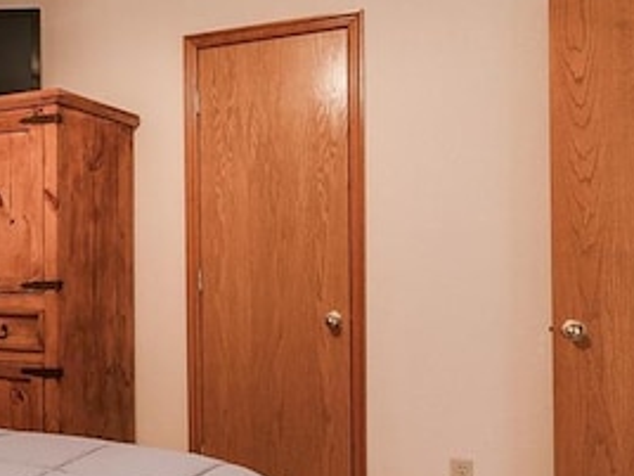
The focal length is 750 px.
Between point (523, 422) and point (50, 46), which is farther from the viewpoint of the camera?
point (50, 46)

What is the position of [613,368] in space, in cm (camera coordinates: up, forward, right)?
(-44, 275, 95)

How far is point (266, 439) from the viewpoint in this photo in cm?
321

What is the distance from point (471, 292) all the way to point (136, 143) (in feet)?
5.24

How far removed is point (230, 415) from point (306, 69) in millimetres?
1509

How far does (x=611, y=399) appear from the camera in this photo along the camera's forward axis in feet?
9.03

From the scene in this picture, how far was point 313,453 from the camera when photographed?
3.16 metres

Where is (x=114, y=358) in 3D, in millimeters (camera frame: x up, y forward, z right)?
(-543, 3249, -909)

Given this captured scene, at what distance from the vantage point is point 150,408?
3379mm

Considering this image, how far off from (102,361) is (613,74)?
2.21m

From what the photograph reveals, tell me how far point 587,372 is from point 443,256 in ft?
2.11

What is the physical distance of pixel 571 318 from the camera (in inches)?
110

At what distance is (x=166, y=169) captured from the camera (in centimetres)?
338

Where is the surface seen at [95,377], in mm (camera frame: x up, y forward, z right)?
(-603, 3101, -953)

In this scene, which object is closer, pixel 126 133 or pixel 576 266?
pixel 576 266

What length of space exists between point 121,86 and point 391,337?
65.7 inches

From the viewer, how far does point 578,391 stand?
2.78 meters

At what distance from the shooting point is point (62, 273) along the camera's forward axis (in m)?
2.90

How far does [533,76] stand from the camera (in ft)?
9.93

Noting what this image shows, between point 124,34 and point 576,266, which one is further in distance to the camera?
point 124,34

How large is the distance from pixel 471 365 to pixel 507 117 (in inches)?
37.3
